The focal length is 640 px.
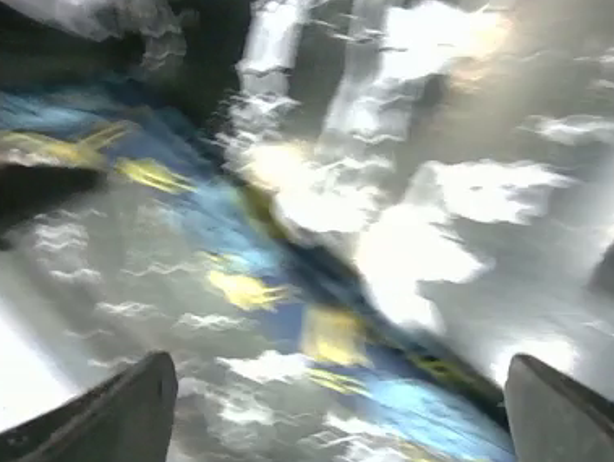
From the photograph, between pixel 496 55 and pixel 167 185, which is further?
pixel 167 185

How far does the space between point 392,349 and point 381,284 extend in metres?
0.022

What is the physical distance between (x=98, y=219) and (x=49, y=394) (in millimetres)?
308

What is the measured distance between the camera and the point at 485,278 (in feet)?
0.577

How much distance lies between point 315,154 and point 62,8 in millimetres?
145

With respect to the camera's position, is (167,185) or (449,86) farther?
(167,185)

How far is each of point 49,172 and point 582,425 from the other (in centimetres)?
22.4

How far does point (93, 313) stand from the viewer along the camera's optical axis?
1.339 ft

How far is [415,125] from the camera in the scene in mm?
173

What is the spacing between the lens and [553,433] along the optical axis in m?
0.112

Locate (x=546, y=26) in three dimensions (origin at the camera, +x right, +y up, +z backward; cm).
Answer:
(5.2, 4.4, -13.7)

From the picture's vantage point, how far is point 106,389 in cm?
12.0

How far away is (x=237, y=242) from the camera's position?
0.233 meters

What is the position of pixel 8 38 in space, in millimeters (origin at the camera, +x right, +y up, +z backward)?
(-98, 63, -220)

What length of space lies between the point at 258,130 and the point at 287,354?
9.8 cm

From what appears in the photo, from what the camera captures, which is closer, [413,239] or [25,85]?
[413,239]

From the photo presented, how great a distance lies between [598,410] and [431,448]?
0.108 metres

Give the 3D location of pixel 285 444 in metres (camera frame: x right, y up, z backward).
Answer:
(-0.010, -0.104, -0.302)

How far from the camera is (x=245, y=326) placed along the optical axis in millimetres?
281

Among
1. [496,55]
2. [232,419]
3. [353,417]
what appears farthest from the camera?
[232,419]

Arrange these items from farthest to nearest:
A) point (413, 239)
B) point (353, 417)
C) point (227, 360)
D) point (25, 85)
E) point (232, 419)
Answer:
1. point (232, 419)
2. point (227, 360)
3. point (353, 417)
4. point (25, 85)
5. point (413, 239)

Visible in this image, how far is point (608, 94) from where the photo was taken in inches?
5.26

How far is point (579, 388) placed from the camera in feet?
0.372
